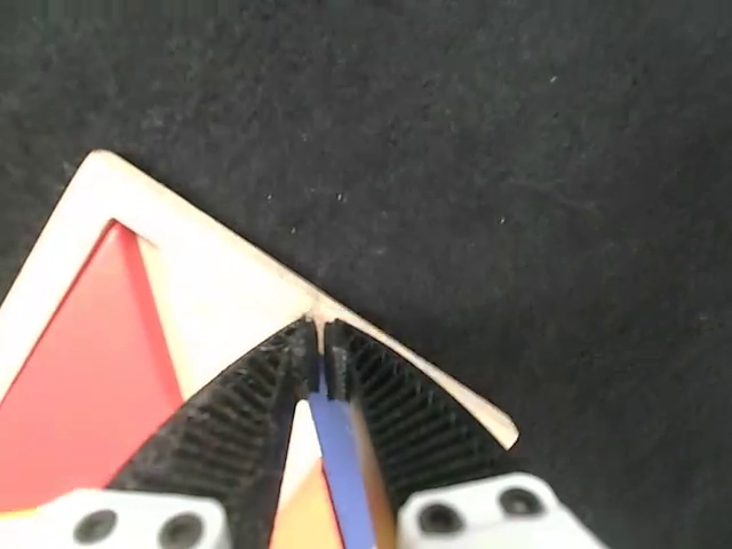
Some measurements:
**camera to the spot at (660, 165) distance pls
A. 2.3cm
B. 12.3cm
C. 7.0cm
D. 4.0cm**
B

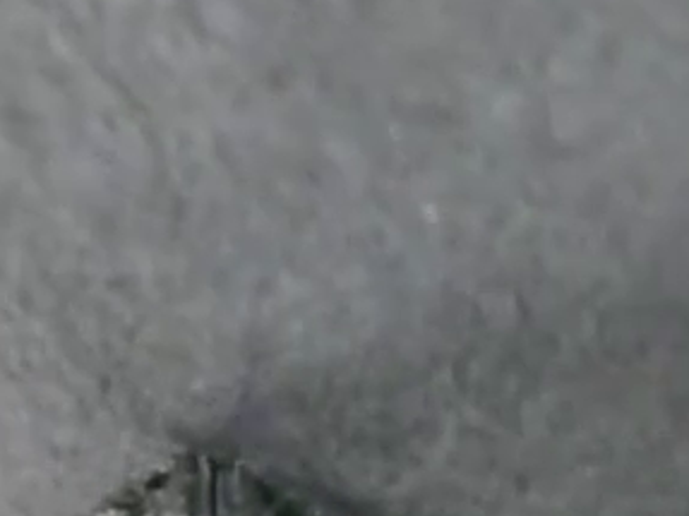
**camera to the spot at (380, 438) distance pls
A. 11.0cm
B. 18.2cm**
A

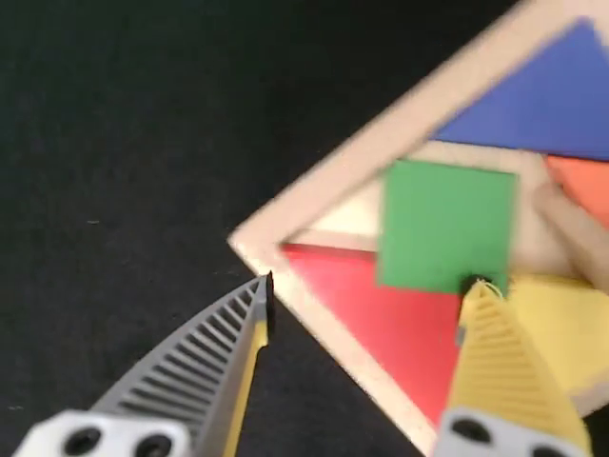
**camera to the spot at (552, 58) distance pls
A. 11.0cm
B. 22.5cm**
A

